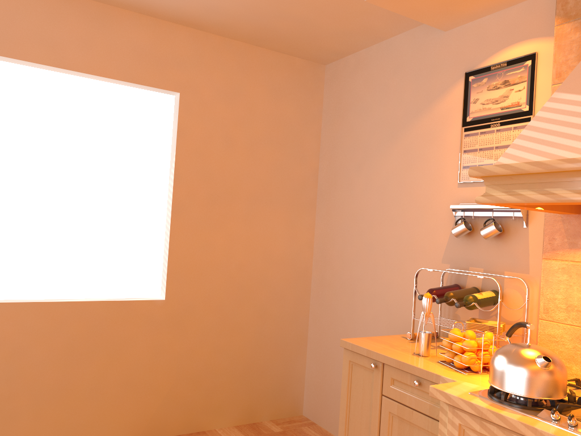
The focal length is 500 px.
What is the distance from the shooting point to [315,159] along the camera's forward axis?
3877 millimetres

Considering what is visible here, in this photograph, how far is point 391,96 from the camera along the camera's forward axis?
10.6 ft

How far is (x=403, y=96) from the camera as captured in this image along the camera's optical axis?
3.15m

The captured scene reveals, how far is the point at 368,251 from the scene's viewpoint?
3330 millimetres

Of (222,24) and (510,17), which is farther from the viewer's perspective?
(222,24)

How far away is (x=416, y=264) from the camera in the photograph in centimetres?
296

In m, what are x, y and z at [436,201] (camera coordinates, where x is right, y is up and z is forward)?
(0.83, 0.10, 2.86)

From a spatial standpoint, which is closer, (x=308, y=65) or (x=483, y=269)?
(x=483, y=269)

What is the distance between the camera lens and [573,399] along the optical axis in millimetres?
1680

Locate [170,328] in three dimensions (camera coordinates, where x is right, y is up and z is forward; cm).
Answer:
(-79, -72, 330)

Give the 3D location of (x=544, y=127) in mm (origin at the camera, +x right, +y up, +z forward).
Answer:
(868, 309, 1715)

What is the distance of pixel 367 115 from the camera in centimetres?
344

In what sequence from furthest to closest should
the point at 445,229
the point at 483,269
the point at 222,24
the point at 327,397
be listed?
the point at 327,397 > the point at 222,24 > the point at 445,229 > the point at 483,269

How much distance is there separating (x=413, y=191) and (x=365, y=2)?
3.64 feet

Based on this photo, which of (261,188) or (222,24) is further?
(261,188)

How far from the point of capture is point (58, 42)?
9.60 feet

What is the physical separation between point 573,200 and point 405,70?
186 centimetres

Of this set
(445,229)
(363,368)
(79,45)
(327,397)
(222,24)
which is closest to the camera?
(363,368)

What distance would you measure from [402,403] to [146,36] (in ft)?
8.55

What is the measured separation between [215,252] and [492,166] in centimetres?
214

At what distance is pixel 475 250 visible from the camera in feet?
8.57

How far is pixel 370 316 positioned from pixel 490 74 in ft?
5.32

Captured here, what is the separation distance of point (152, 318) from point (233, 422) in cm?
98
